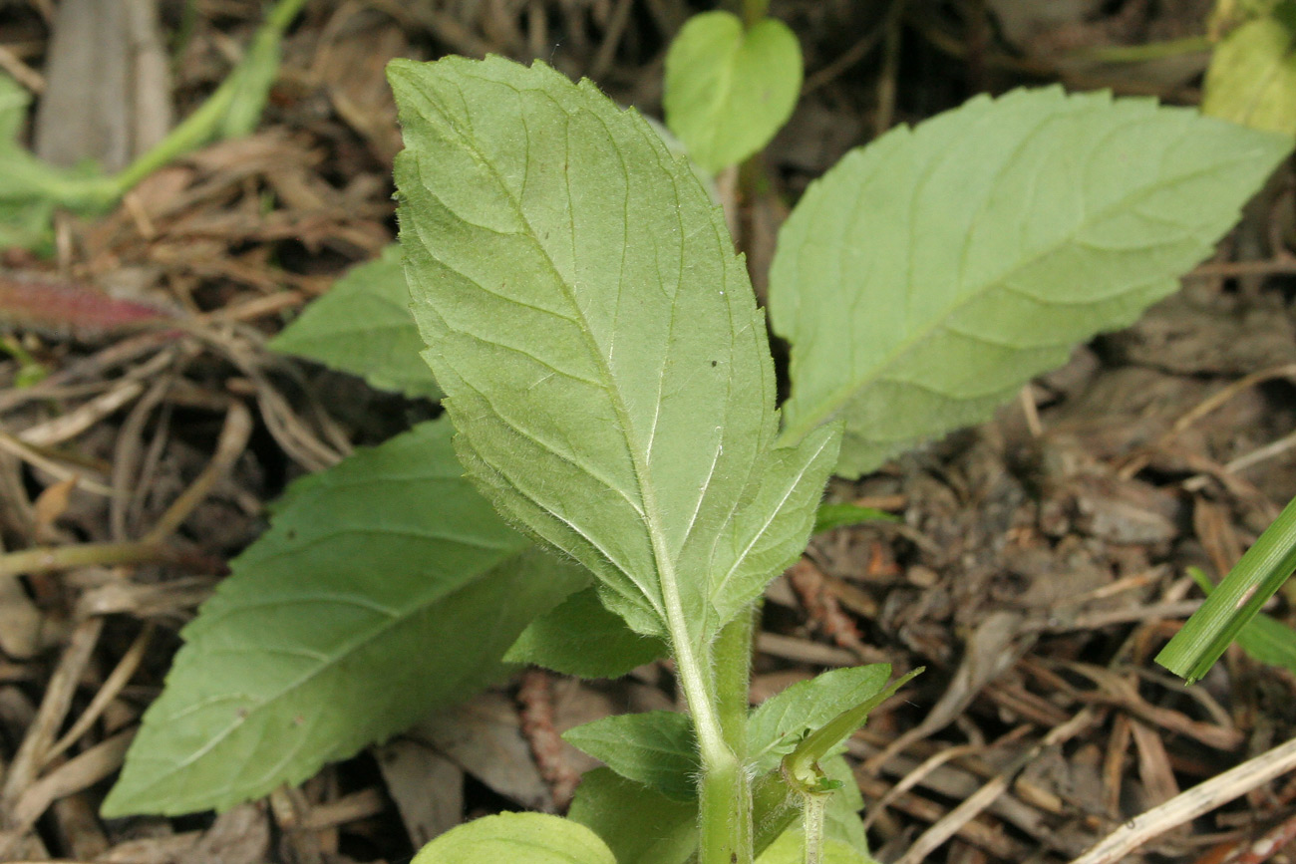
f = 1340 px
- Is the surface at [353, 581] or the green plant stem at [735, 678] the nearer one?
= green plant stem at [735, 678]
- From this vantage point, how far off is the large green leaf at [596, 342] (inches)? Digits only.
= 5
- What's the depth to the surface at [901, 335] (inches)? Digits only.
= 7
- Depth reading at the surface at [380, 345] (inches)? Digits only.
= 8
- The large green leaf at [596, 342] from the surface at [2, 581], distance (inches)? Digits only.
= 5
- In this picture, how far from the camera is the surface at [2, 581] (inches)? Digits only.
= 8
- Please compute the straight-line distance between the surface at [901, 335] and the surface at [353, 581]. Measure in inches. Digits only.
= 3
